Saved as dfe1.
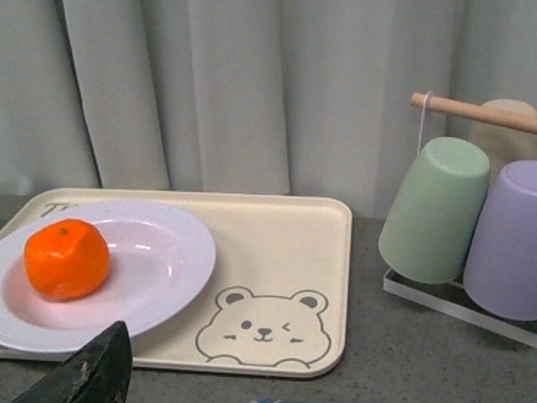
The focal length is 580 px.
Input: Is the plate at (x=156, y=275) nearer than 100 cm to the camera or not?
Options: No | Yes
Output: Yes
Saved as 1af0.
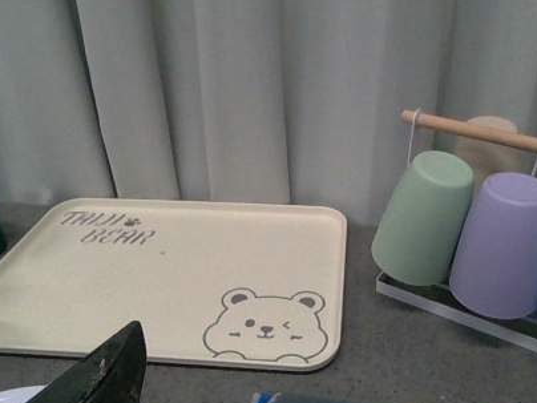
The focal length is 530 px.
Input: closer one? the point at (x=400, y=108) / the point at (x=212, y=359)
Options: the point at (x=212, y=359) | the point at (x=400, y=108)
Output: the point at (x=212, y=359)
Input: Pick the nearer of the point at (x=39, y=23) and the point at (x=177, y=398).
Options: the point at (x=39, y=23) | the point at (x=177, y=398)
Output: the point at (x=177, y=398)
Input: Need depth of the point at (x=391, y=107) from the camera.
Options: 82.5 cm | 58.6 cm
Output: 58.6 cm
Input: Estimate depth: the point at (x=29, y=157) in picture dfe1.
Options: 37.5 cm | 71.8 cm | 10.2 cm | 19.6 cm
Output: 71.8 cm
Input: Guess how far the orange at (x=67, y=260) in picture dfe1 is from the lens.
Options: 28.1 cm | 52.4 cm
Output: 52.4 cm
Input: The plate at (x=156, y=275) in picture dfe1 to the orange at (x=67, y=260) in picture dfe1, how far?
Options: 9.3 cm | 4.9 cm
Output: 9.3 cm
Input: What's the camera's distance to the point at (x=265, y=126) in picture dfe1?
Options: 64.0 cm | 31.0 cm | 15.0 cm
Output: 64.0 cm
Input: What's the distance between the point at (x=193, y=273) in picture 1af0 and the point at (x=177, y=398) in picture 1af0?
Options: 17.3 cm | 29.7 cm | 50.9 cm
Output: 17.3 cm
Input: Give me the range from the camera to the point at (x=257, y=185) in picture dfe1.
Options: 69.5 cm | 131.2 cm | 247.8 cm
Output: 69.5 cm
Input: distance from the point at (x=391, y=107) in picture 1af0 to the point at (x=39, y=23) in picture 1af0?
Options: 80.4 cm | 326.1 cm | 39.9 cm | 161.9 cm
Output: 39.9 cm
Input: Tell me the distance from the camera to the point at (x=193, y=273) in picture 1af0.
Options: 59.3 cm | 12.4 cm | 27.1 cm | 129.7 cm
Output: 59.3 cm
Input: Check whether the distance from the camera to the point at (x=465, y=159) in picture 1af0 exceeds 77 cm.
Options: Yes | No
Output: No
